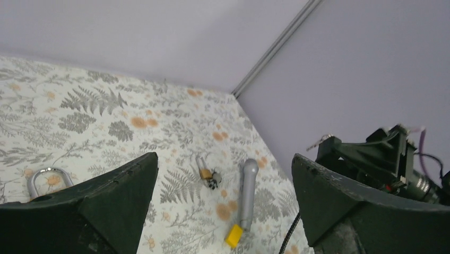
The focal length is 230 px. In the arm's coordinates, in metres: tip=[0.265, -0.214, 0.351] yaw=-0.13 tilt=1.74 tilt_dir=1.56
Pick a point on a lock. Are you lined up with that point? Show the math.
Lock: at (66, 177)
Going straight down, the gripper lands: below the picture
Offset right in the picture ≈ -0.111 m
Offset up in the picture ≈ 0.154 m
Picture right, in the arm's axes = (cos(yaw), sin(yaw)) = (cos(-0.13), sin(-0.13)) = (0.992, -0.130)
Picture up, in the arm's axes = (-sin(yaw), cos(yaw)) = (0.130, 0.992)
Move = offset right × picture right + offset up × picture up = -0.111 × (0.992, -0.130) + 0.154 × (0.130, 0.992) = (-0.090, 0.167) m
Goal = tip + move = (0.265, -0.214) + (-0.090, 0.167) = (0.175, -0.047) m
Distance to move = √((-0.090)² + 0.167²) = 0.190 m
Lined up (within 0.02 m)? 0.190 ≥ 0.02, so no
